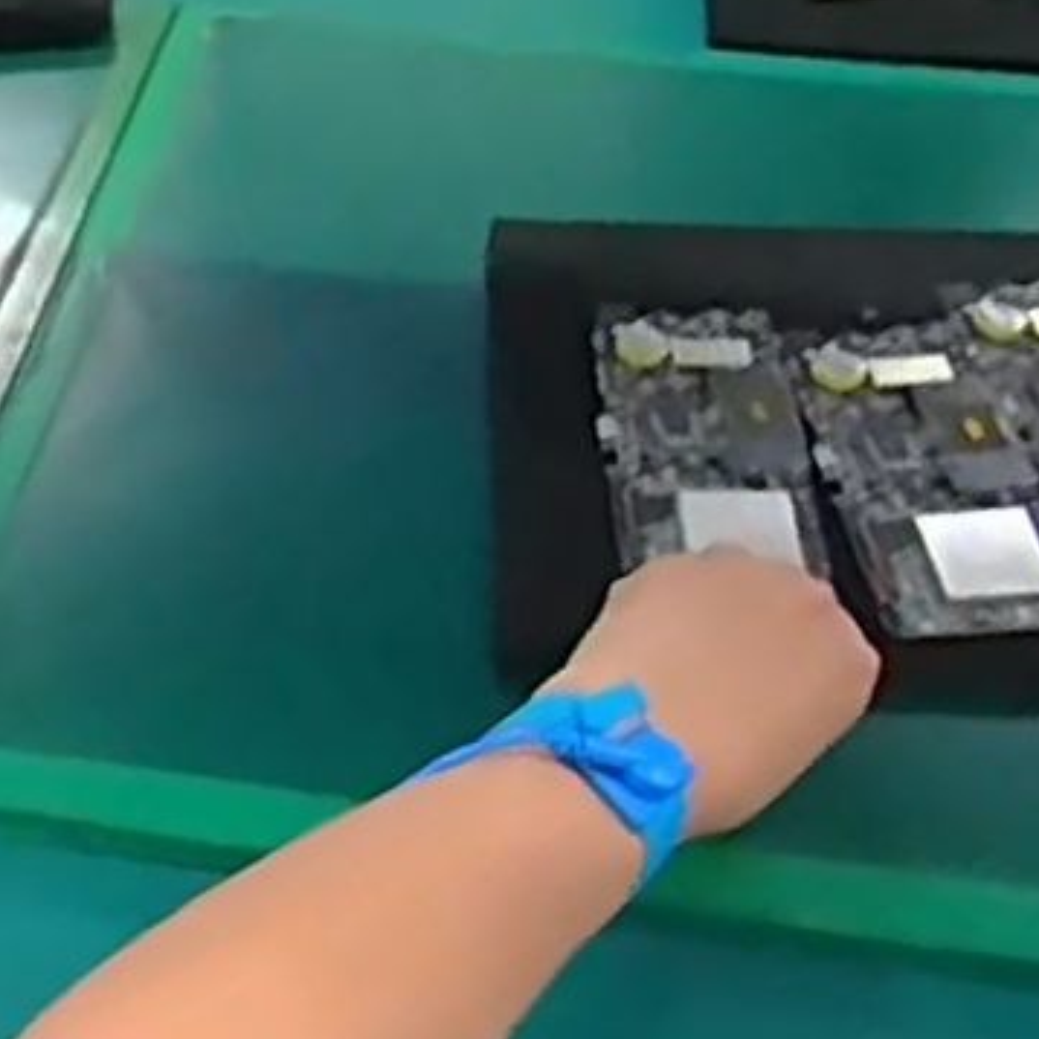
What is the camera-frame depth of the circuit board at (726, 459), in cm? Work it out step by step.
Edge pixels: (711, 309), (711, 546)
Physical size parallel to the image plane ≈ 8.7 cm
Size in the image = 546 - 309 = 237 px
Focal length ≈ 1720 px
Depth = focal length × physical size / size in the image = 1720 × 8.7 / 237 = 63.1 cm
